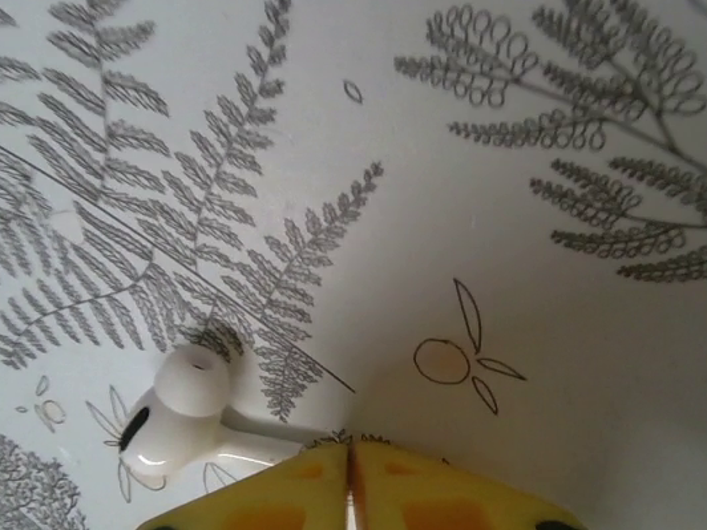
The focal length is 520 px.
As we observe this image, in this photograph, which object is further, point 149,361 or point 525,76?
point 149,361

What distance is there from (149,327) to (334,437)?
39 millimetres

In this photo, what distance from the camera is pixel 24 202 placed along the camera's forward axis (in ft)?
0.298

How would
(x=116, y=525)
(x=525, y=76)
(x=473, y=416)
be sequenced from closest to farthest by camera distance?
(x=525, y=76) → (x=473, y=416) → (x=116, y=525)

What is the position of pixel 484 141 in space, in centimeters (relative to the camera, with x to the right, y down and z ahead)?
(1.6, -1.5, 6.5)

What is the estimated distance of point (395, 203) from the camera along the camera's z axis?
71 mm

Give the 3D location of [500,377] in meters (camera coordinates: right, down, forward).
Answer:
(0.022, 0.017, 0.077)

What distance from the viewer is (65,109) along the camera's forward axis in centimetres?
8.1

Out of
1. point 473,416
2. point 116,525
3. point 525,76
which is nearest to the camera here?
point 525,76

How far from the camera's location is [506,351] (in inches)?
2.94

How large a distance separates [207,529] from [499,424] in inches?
1.75

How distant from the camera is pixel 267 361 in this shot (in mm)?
88

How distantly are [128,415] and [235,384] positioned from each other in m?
0.029

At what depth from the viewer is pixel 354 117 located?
0.068m

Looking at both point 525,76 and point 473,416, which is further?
point 473,416

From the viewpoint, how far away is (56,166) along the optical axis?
8.6 centimetres

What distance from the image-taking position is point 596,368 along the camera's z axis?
0.072 m

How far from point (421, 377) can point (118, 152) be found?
2.33 inches

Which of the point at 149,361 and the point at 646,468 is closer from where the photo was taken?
the point at 646,468

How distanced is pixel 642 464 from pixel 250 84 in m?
0.078

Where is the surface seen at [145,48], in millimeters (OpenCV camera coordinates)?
(-29, -31, 73)

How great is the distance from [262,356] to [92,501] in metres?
0.070

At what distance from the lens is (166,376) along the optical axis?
0.089 metres
